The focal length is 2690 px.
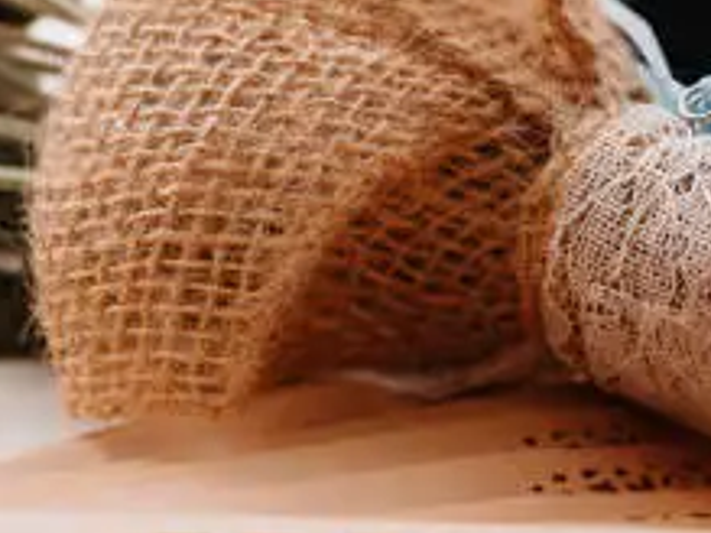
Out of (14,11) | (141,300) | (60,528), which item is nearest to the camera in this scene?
(60,528)

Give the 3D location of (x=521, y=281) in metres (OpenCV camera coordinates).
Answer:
(0.04, 0.00, 0.61)

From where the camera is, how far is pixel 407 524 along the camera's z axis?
0.51 meters

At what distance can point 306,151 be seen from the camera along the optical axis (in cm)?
59

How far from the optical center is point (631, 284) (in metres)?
0.57

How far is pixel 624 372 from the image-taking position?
582mm

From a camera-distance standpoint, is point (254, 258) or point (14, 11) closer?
point (254, 258)

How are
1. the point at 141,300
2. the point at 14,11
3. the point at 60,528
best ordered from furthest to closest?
1. the point at 14,11
2. the point at 141,300
3. the point at 60,528

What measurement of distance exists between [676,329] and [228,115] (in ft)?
0.37

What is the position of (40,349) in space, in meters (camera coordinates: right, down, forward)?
(-0.08, 0.02, 0.70)

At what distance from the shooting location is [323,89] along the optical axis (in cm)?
60

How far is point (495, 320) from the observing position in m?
0.63

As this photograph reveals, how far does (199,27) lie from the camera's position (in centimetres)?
61

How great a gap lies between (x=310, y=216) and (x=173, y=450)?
0.06 m

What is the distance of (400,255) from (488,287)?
0.02 m

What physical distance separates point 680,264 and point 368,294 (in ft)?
0.31

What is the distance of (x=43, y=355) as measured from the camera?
27.6 inches

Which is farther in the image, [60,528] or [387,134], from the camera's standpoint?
[387,134]

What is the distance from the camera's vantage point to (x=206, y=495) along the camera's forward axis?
0.55 m

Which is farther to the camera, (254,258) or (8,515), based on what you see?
(254,258)

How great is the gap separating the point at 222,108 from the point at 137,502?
97 mm

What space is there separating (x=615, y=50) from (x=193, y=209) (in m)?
0.11

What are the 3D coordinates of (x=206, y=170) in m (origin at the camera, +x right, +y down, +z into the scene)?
(-0.03, -0.02, 0.59)
